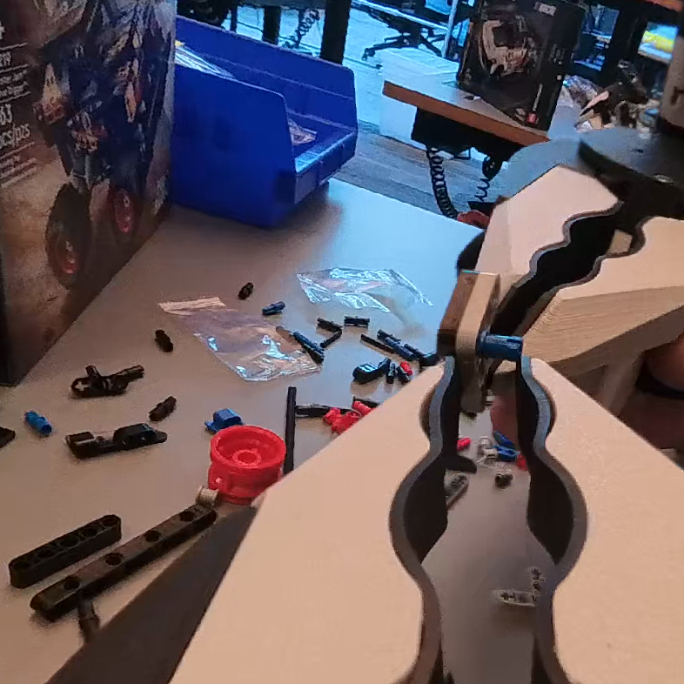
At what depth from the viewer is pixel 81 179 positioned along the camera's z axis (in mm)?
400

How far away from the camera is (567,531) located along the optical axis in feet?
0.292

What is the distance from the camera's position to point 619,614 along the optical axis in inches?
2.75

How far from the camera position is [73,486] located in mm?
303

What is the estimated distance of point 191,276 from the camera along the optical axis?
1.635 ft

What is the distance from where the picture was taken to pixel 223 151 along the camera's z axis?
574 mm

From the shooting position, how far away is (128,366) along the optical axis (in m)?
0.388

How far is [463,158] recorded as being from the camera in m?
3.704

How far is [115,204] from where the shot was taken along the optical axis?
45.3 centimetres
